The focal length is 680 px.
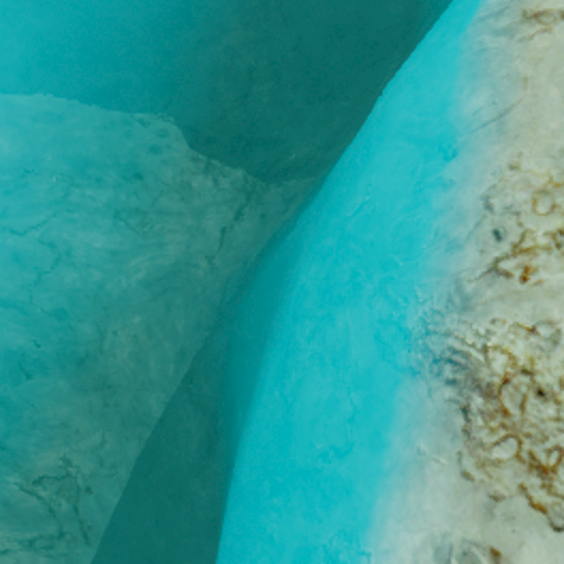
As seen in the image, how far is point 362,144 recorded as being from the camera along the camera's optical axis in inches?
301

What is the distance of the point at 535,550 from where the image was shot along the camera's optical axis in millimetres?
4509

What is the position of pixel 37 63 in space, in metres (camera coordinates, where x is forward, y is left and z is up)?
(13.29, 4.96, 4.47)

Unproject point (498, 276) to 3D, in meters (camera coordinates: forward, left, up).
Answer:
(5.26, -1.65, 0.08)

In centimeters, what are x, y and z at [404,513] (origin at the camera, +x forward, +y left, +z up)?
(519, -86, -155)

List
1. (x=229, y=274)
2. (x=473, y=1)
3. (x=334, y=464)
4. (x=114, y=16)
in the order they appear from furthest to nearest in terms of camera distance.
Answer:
(x=114, y=16) → (x=229, y=274) → (x=473, y=1) → (x=334, y=464)

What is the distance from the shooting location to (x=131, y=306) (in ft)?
41.7

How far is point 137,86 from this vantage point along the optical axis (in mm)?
13716

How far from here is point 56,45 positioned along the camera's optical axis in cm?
1346

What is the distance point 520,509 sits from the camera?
4634 mm

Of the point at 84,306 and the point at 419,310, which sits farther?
the point at 84,306

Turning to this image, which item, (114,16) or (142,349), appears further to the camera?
(114,16)

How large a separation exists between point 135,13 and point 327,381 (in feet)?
35.7

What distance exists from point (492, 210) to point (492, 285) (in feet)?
2.09

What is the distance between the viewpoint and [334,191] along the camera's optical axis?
7.99 meters

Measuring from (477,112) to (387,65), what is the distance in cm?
747

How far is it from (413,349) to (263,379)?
2.56m

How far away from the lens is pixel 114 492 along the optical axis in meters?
13.0

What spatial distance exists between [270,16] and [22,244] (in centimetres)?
725

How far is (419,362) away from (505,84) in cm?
253

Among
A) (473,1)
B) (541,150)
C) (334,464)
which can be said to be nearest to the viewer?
(541,150)

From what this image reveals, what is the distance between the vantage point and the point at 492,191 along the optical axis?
5548 millimetres

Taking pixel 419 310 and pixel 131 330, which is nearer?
pixel 419 310
